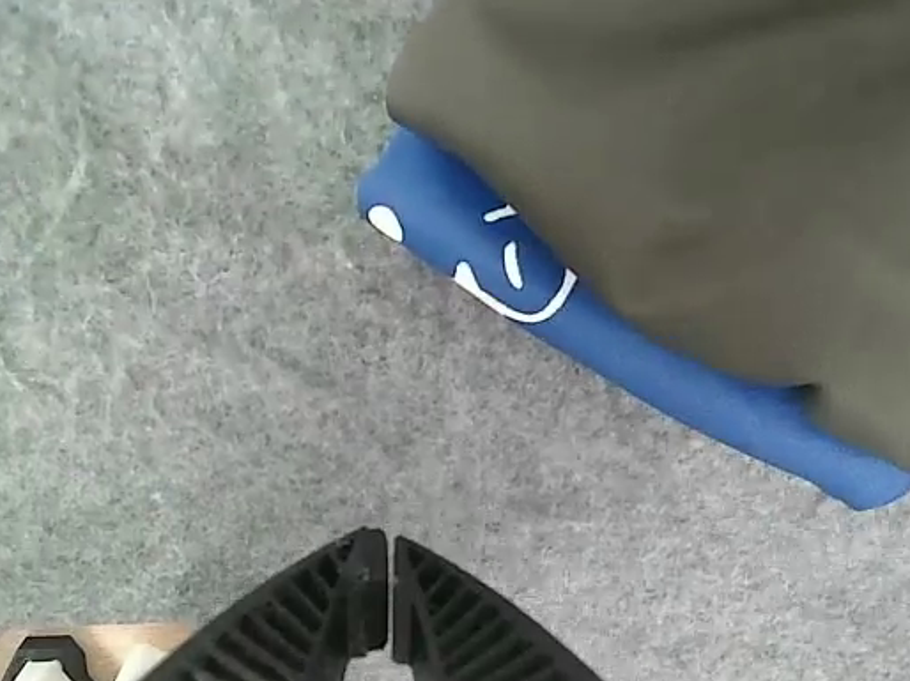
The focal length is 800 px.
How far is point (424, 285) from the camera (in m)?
0.226
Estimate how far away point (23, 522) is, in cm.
23.6
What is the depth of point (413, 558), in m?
0.127
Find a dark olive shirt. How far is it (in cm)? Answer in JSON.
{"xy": [712, 177], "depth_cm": 15.3}
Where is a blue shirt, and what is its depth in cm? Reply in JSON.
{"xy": [641, 361], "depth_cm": 18.1}
